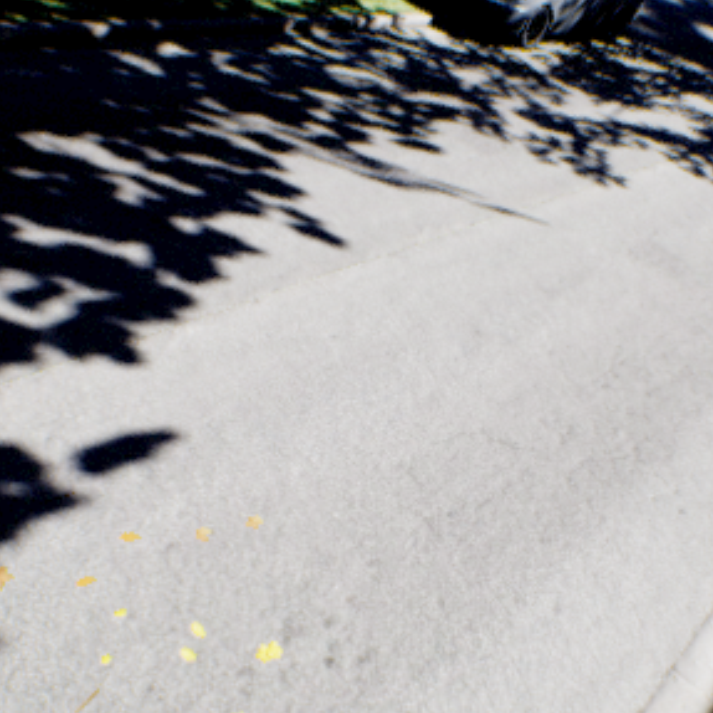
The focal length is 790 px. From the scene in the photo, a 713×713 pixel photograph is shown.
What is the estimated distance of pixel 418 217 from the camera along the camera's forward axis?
8.17 m

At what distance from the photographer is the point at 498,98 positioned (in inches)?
455

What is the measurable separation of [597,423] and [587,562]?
1526 mm

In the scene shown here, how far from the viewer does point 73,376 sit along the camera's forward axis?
5.28 m

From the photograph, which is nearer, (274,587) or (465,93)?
(274,587)

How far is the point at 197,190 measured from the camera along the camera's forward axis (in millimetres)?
7470

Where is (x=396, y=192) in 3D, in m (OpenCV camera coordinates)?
(0.44, -1.64, 8.46)

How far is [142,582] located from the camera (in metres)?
4.19

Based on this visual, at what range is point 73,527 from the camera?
437 centimetres

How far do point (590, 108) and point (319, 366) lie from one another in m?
8.40

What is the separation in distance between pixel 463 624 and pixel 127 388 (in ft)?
8.56

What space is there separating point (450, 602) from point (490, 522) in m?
0.75

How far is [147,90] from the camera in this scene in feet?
28.8

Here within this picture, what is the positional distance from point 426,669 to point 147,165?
529 centimetres

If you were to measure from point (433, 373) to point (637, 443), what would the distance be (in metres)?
1.74

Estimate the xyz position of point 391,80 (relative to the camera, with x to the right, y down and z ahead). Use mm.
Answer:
(509, -3522, 10932)

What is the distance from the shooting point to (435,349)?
6483 millimetres

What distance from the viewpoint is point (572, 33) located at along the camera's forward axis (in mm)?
14592

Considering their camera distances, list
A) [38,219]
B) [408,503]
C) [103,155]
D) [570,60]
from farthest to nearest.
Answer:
[570,60]
[103,155]
[38,219]
[408,503]

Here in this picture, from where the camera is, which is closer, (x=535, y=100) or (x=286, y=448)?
(x=286, y=448)

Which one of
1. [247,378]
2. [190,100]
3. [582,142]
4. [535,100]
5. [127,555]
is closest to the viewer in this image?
[127,555]

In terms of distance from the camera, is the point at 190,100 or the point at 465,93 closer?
the point at 190,100

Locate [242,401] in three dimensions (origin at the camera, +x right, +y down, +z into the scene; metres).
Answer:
(-0.75, 0.33, 5.46)
